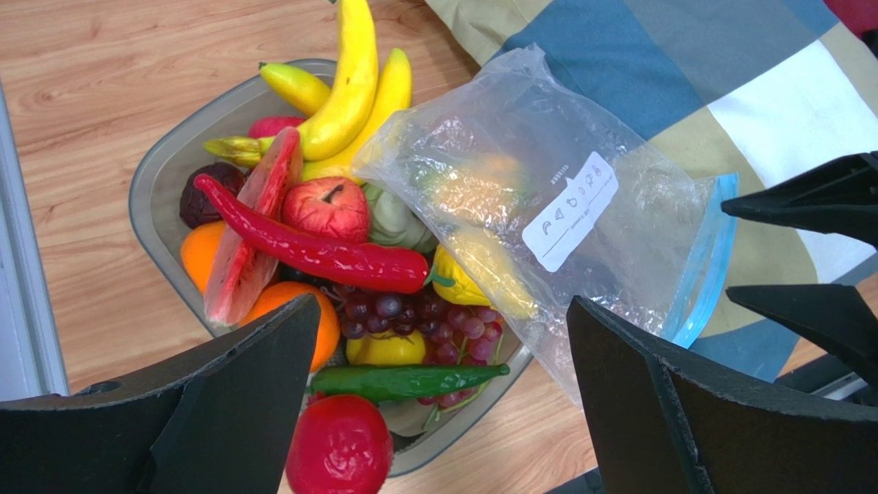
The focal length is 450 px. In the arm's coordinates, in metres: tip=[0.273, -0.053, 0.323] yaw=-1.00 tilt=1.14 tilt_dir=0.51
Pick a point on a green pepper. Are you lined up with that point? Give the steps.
Green pepper: pixel (402, 383)
Going straight down, the gripper lands at: (410, 347)
Offset right in the picture ~ -0.007 m
Offset up in the picture ~ -0.029 m
Picture right, in the arm's axes = (cos(yaw), sin(yaw)) = (cos(-1.00), sin(-1.00)) = (0.540, -0.841)
Picture up, in the arm's axes = (-sin(yaw), cos(yaw)) = (0.841, 0.540)
Move = offset right * picture right + offset up * picture up = -0.007 * (0.540, -0.841) + (-0.029) * (0.841, 0.540) = (-0.028, -0.010) m
Goal = tip + move = (0.273, -0.053) + (-0.028, -0.010) = (0.245, -0.063) m
Length of the move = sqrt((-0.028)**2 + (-0.010)**2) = 0.030 m
Lined up (within 0.02 m)? 0.030 >= 0.02, so no
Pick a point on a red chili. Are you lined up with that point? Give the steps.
Red chili: pixel (309, 249)
Going straight down, the gripper lands at: (410, 347)
Offset right in the picture ~ -0.073 m
Offset up in the picture ~ 0.058 m
Picture right, in the arm's axes = (cos(yaw), sin(yaw)) = (cos(-1.00), sin(-1.00)) = (0.540, -0.841)
Picture up, in the arm's axes = (-sin(yaw), cos(yaw)) = (0.841, 0.540)
Move = offset right * picture right + offset up * picture up = -0.073 * (0.540, -0.841) + 0.058 * (0.841, 0.540) = (0.009, 0.093) m
Goal = tip + move = (0.273, -0.053) + (0.009, 0.093) = (0.282, 0.040) m
Length of the move = sqrt(0.009**2 + 0.093**2) = 0.093 m
Lined up (within 0.02 m)? 0.093 >= 0.02, so no
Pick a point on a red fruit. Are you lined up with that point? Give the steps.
Red fruit: pixel (340, 447)
Going straight down, the gripper lands at: (410, 347)
Offset right in the picture ~ -0.047 m
Offset up in the picture ~ -0.069 m
Picture right, in the arm's axes = (cos(yaw), sin(yaw)) = (cos(-1.00), sin(-1.00)) = (0.540, -0.841)
Picture up, in the arm's axes = (-sin(yaw), cos(yaw)) = (0.841, 0.540)
Move = offset right * picture right + offset up * picture up = -0.047 * (0.540, -0.841) + (-0.069) * (0.841, 0.540) = (-0.083, 0.002) m
Goal = tip + move = (0.273, -0.053) + (-0.083, 0.002) = (0.190, -0.051) m
Length of the move = sqrt((-0.083)**2 + 0.002**2) = 0.083 m
Lined up (within 0.02 m)? 0.083 >= 0.02, so no
